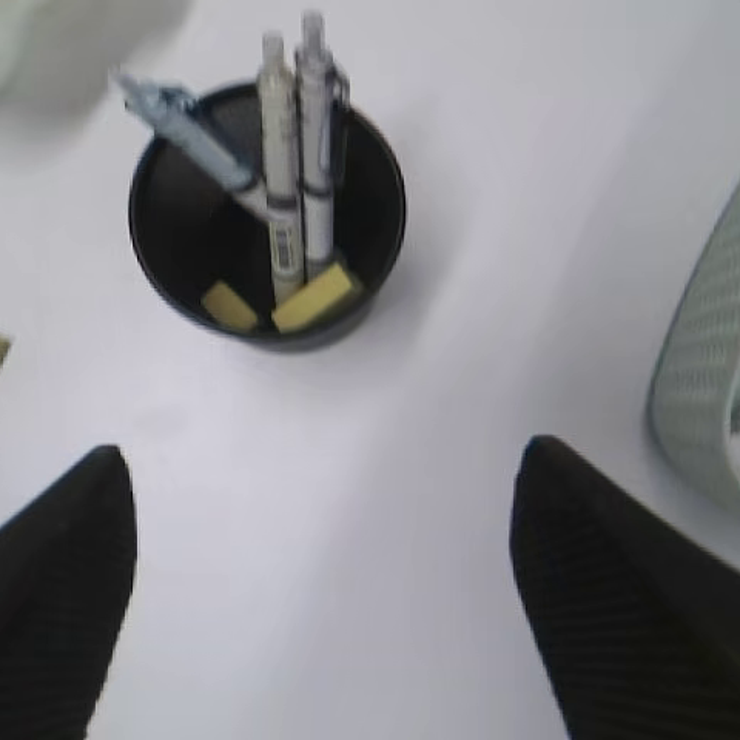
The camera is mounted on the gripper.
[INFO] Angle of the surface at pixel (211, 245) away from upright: 11 deg
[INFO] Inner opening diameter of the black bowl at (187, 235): 0.07 m
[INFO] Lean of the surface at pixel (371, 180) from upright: 14 deg
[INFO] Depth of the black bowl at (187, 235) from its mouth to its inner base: 0.09 m
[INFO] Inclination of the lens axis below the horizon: 86 deg
